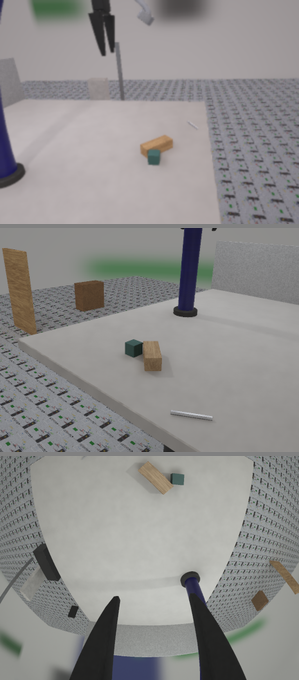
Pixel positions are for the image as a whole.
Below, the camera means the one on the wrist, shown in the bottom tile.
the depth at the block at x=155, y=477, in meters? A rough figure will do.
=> 0.25 m
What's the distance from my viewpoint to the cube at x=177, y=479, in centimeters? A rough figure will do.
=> 25 cm
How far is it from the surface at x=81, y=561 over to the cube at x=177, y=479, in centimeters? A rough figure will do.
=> 46 cm
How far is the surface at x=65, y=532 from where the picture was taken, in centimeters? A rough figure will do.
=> 36 cm
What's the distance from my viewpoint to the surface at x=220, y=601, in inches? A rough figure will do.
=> 86 in
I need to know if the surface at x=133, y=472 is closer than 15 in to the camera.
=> yes
